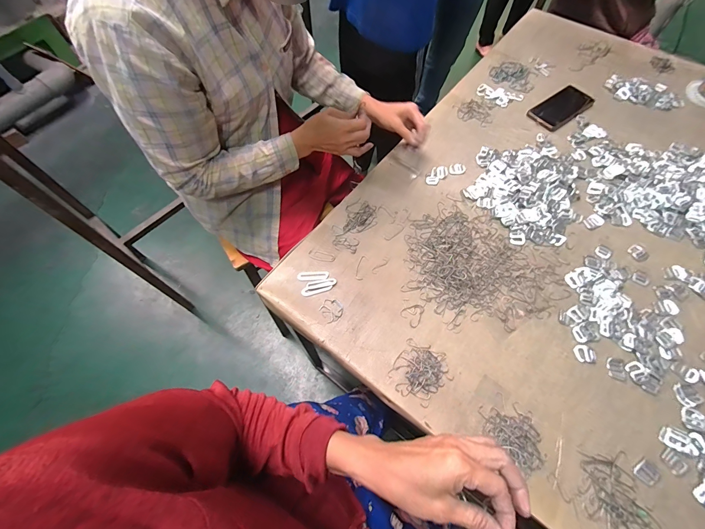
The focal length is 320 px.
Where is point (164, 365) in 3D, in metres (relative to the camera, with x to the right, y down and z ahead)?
(-0.773, 0.416, 1.297)

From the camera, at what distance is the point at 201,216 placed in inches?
27.75

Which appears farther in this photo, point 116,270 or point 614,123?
point 116,270

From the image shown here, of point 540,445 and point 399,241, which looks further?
point 399,241

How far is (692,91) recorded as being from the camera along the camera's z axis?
82.3cm

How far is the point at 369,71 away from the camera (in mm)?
1073

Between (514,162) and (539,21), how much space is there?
0.620 meters

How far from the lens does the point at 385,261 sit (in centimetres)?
59.3

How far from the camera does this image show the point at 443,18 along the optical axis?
1317 millimetres

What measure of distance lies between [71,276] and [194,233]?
660mm

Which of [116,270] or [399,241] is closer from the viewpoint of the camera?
[399,241]

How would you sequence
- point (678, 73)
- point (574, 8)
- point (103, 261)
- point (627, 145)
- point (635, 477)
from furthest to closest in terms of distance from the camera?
point (103, 261), point (574, 8), point (678, 73), point (627, 145), point (635, 477)

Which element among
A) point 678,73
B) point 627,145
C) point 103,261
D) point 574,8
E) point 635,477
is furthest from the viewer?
point 103,261

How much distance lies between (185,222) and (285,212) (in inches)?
41.74

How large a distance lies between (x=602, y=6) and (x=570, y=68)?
1.387 ft

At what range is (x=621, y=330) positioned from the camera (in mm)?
525

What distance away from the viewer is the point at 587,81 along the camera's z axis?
84.9 centimetres

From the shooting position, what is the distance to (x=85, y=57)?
40.9 centimetres

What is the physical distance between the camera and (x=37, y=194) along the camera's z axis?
0.712m

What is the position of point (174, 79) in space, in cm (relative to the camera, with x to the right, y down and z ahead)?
(-23.4, -24.3, 41.6)

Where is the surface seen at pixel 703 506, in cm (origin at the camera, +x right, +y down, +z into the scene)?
(47.1, 32.5, 42.4)

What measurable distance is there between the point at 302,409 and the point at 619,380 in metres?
0.496

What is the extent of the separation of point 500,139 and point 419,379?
0.585 m
